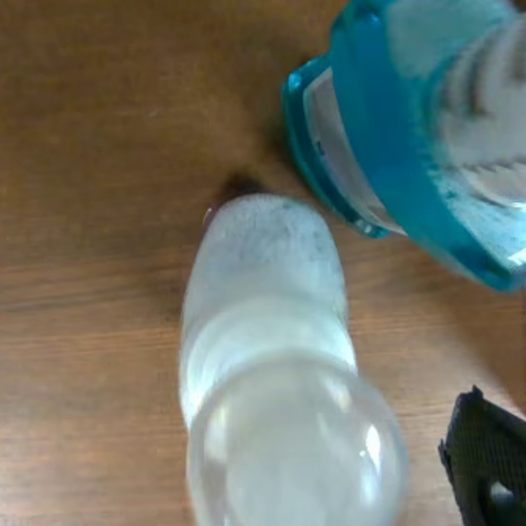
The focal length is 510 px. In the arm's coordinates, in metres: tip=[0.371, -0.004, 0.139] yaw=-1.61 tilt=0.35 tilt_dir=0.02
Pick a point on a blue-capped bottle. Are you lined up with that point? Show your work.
Blue-capped bottle: pixel (487, 118)
Going straight down, the gripper lands at: (203, 424)
Offset right in the picture ≈ 0.043 m
Offset up in the picture ≈ 0.055 m
Picture right, in the arm's axes = (cos(yaw), sin(yaw)) = (cos(-1.61), sin(-1.61)) = (-0.039, -0.999)
Picture up, in the arm's axes = (-sin(yaw), cos(yaw)) = (0.999, -0.039)
Move = offset right × picture right + offset up × picture up = 0.043 × (-0.039, -0.999) + 0.055 × (0.999, -0.039) = (0.053, -0.045) m
Goal = tip + move = (0.371, -0.004) + (0.053, -0.045) = (0.424, -0.049) m
Length of the move = √(0.053² + (-0.045)²) = 0.070 m
Lined up (within 0.02 m)? 0.070 ≥ 0.02, so no
